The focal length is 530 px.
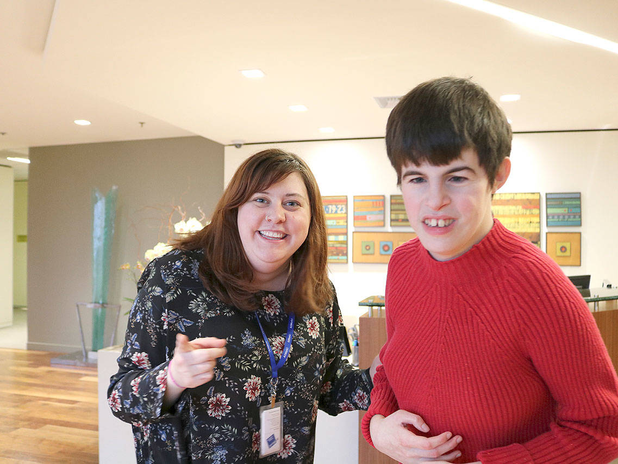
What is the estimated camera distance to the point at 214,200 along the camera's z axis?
25.4 ft

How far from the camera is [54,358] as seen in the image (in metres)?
7.86

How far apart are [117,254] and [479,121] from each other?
803cm

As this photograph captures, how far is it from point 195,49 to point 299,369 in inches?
112

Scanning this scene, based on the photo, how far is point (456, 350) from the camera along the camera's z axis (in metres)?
0.93

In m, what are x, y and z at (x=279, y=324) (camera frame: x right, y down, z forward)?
(-0.09, 0.27, 1.55)

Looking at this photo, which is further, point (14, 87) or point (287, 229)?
point (14, 87)

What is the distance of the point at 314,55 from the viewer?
3791mm

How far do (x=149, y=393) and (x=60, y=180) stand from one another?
825 centimetres

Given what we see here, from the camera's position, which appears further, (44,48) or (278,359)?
(44,48)

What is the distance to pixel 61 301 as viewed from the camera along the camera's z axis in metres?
8.58

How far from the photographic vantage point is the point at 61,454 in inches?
172

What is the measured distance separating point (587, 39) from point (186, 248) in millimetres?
3118

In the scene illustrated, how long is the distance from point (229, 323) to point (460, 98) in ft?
2.97

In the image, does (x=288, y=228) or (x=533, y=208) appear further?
(x=533, y=208)

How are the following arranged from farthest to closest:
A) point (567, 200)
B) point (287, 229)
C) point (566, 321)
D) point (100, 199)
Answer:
point (100, 199) > point (567, 200) > point (287, 229) > point (566, 321)

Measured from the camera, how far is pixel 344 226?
23.3ft

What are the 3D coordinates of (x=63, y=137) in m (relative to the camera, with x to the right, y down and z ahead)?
(-3.62, -1.40, 7.94)

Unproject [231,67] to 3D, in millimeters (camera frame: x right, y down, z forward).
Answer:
(-595, -1267, 4123)

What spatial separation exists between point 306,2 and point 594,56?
7.04 feet

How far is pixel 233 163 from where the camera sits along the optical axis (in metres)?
7.53

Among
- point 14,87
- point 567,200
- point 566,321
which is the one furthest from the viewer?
point 567,200

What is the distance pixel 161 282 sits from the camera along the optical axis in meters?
1.49
